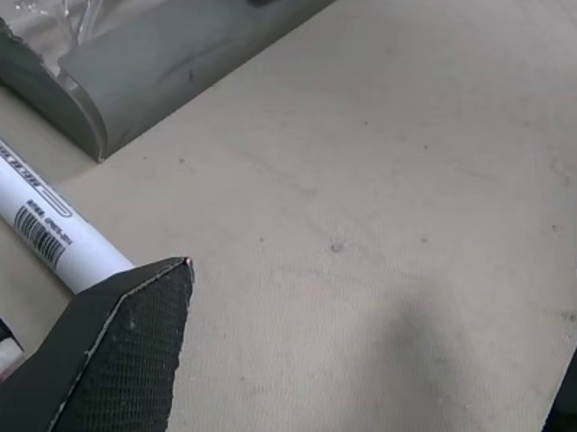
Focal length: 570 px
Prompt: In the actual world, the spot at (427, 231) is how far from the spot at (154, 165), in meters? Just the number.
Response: 0.071

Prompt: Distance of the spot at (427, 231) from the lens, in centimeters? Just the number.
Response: 14.1

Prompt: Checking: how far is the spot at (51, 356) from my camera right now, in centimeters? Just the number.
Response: 6.8

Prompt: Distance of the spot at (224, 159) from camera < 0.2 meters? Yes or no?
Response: yes

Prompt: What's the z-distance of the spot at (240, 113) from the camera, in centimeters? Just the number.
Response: 16.3

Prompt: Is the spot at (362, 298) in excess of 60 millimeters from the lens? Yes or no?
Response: yes

